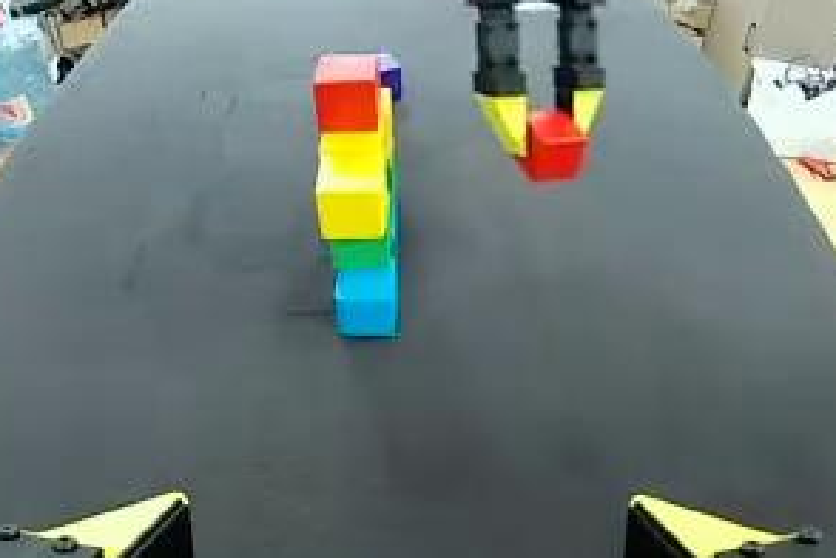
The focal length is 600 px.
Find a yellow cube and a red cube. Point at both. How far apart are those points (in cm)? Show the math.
Yellow cube: pixel (351, 180), depth ≈ 27.7 cm
Red cube: pixel (351, 86), depth ≈ 28.0 cm
Difference in the image plane ≈ 4.8 cm
Depth difference = 28.0 - 27.7 = 0.3 cm
Total distance = √(difference in the image plane² + depth difference²) = √(4.8² + 0.3²) = 4.8 cm
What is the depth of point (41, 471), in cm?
26.8
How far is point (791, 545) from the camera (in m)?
0.07
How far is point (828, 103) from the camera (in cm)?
159.9
